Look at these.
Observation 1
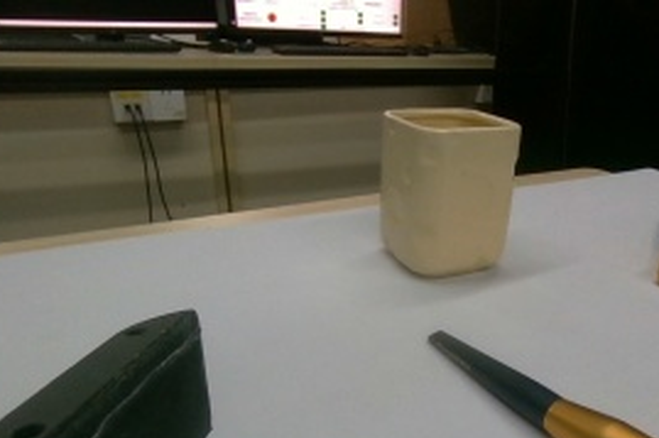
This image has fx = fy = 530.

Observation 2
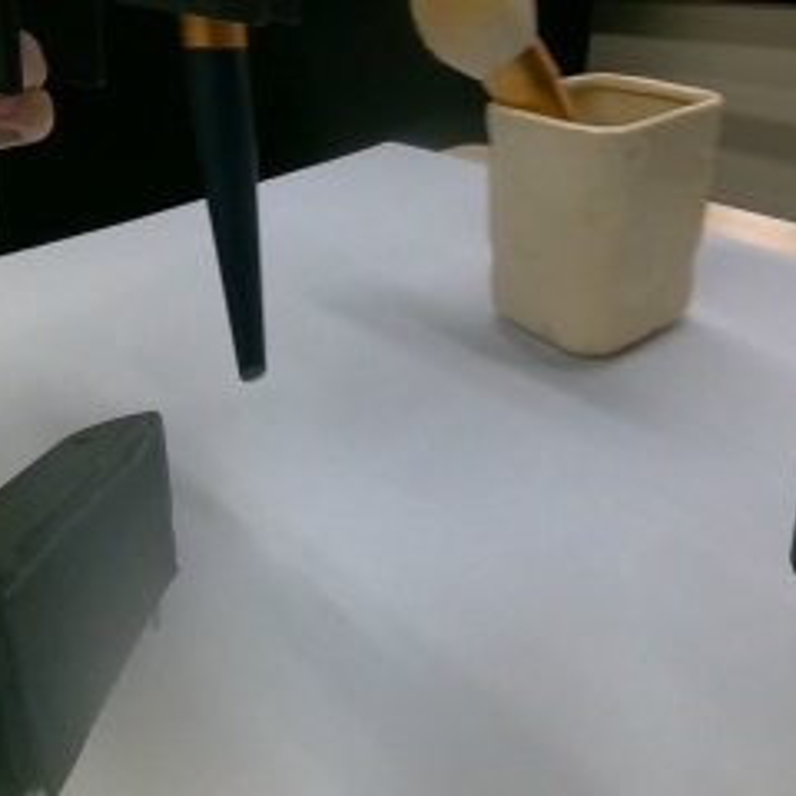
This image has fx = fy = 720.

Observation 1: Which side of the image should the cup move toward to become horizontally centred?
Left.
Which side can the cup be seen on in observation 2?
Right.
